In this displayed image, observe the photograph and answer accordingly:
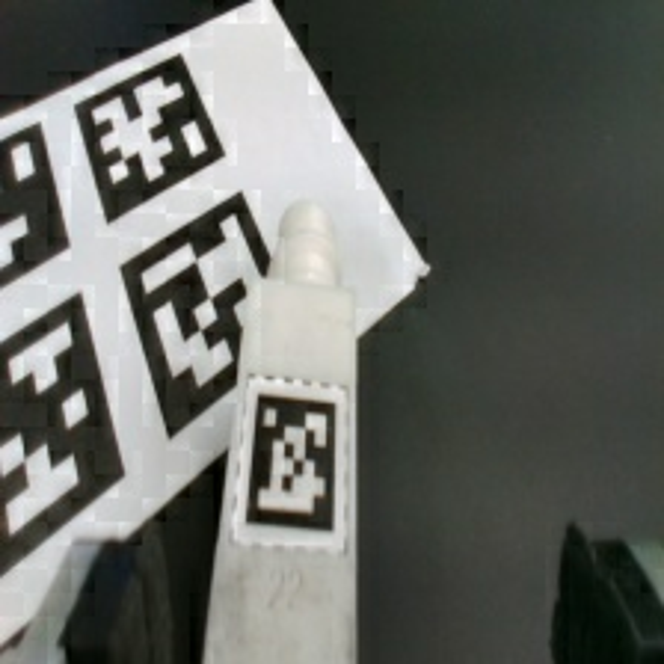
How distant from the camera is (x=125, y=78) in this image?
0.685ft

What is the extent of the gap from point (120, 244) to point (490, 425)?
0.443 feet

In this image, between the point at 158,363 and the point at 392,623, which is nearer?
the point at 392,623

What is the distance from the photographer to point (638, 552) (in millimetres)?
75

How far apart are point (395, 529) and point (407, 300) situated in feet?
0.170

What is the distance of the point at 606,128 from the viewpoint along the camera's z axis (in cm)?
21.7

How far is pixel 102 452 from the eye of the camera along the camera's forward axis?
14.0 cm

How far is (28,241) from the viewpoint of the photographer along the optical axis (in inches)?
6.66

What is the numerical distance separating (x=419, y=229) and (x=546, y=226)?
0.171 feet

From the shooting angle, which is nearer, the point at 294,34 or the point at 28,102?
the point at 28,102

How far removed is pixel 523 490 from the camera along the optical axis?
0.474ft

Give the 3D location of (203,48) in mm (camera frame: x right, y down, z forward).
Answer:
(-63, -73, 221)

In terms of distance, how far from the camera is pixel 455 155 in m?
0.203

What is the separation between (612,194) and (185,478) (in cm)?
18.2

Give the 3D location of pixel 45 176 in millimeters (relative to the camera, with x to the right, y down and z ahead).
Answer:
(-113, -33, 182)

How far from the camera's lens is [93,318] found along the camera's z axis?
6.23 inches

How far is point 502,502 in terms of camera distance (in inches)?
5.61

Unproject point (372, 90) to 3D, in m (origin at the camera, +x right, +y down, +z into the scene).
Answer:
(0.016, -0.062, 0.217)

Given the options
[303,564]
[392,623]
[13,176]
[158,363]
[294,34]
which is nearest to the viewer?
[303,564]

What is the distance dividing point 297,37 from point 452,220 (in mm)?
96

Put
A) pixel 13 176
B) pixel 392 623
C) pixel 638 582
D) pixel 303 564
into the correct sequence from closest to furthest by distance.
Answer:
pixel 638 582, pixel 303 564, pixel 392 623, pixel 13 176

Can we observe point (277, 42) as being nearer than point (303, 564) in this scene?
No

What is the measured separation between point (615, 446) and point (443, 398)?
0.182ft
